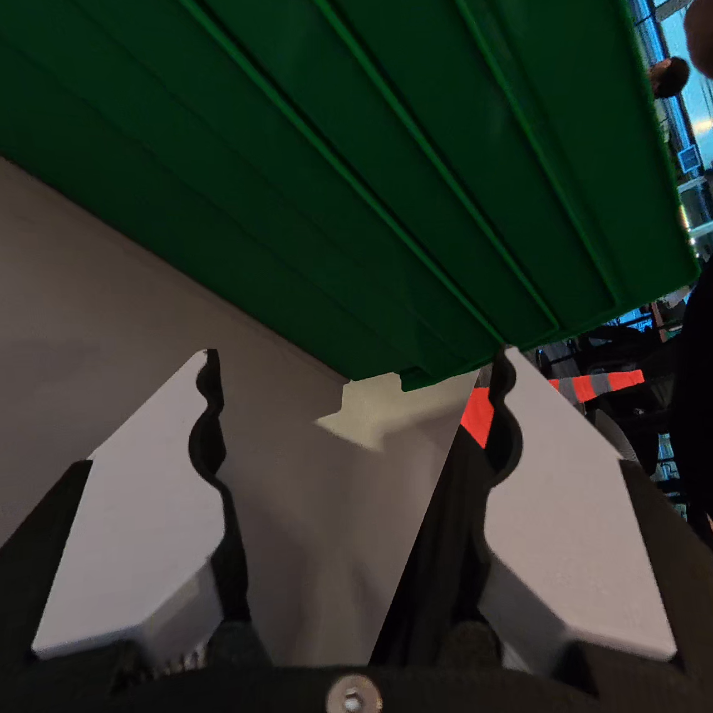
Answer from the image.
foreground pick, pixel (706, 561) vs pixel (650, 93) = pixel (706, 561)
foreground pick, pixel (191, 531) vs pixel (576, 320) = pixel (191, 531)
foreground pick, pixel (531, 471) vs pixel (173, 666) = pixel (173, 666)
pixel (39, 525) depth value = 0.072 m
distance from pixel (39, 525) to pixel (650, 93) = 0.177 m
